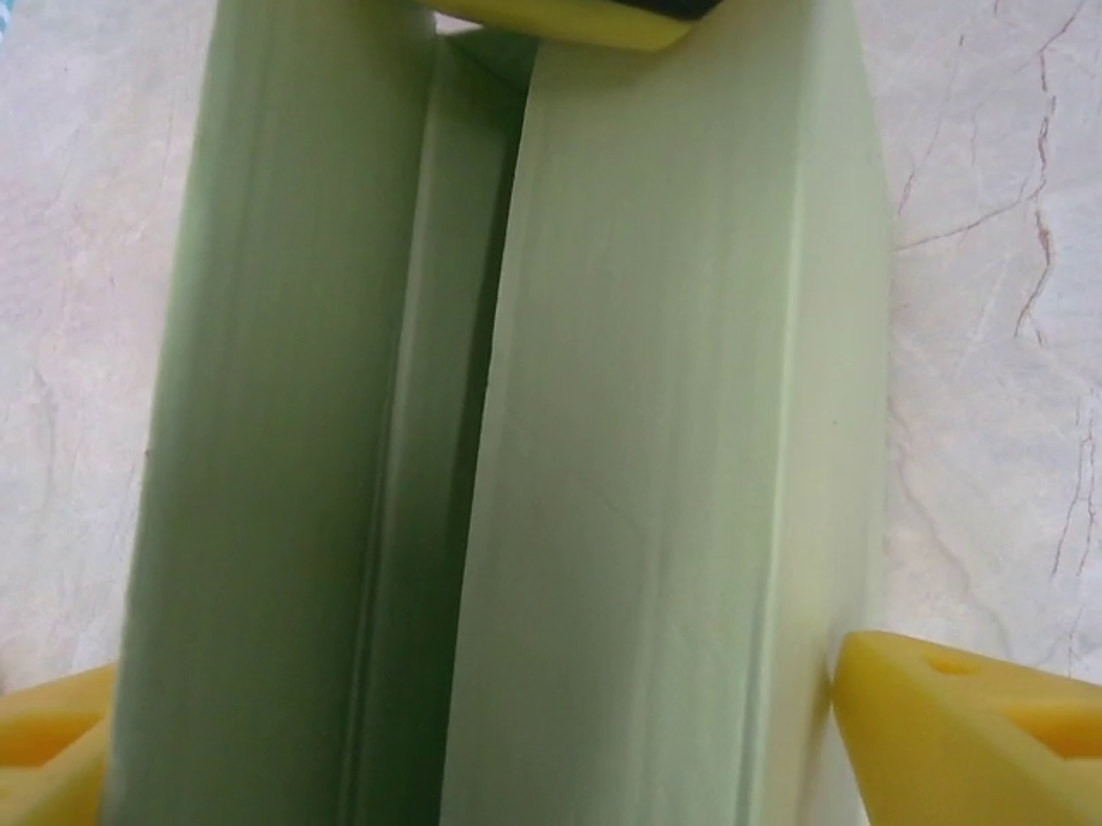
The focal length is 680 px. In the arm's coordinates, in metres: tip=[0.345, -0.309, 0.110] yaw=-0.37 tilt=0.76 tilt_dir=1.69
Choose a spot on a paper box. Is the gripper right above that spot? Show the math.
Paper box: at (674, 432)
Where the gripper would land: (547, 670)
Error right in the picture ~ 0.022 m
Error up in the picture ~ 0.029 m
Picture right, in the arm's axes = (cos(yaw), sin(yaw)) = (cos(-0.37), sin(-0.37)) = (0.932, -0.362)
Picture up, in the arm's axes = (-sin(yaw), cos(yaw)) = (0.362, 0.932)
Move = error right * picture right + error up * picture up = 0.022 * (0.932, -0.362) + 0.029 * (0.362, 0.932) = (0.031, 0.019) m
Target = tip + move = (0.345, -0.309) + (0.031, 0.019) = (0.376, -0.290) m
Length of the move = sqrt(0.031**2 + 0.019**2) = 0.036 m
Lined up (within 0.02 m)? 0.036 >= 0.02, so no
